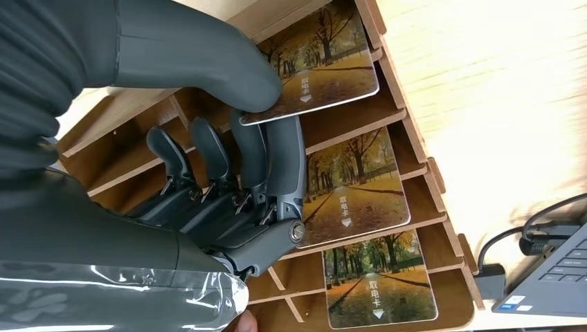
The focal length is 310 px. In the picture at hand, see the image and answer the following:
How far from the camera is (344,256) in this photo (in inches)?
7.19

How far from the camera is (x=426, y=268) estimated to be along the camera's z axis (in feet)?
0.535

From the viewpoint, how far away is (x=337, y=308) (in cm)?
17.4

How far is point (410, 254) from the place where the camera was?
0.551ft

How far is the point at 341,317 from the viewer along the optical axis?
0.171 metres
